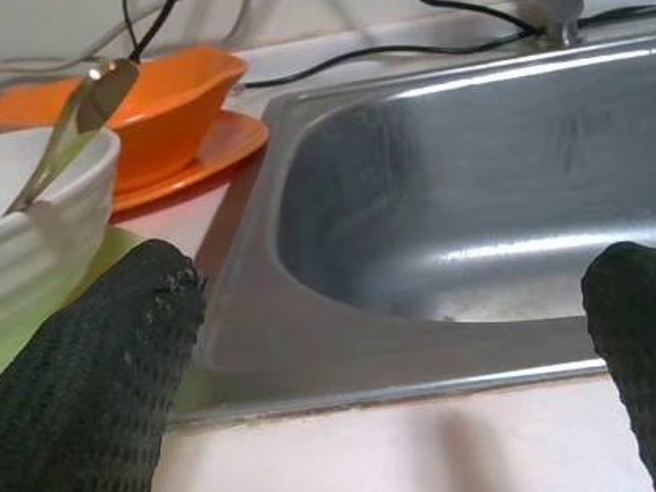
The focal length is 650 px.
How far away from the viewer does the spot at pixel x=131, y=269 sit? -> Relative to the camera, the spot at pixel x=131, y=269 sits at a depth of 0.090 m.
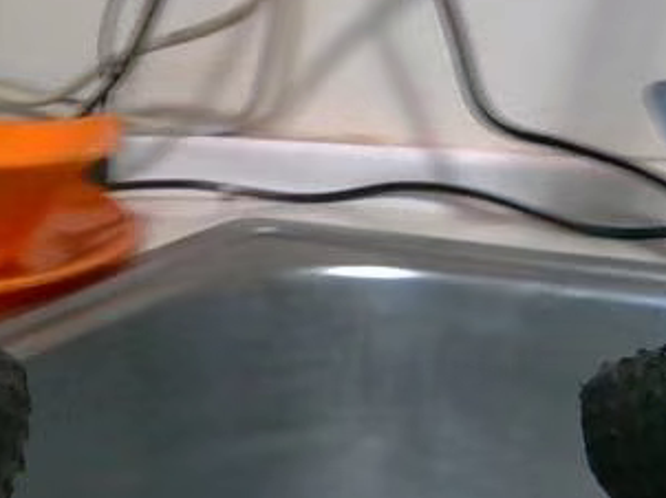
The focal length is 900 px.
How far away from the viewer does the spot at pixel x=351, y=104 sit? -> Relative to the camera, the spot at pixel x=351, y=104 sits at a depth of 0.550 m.
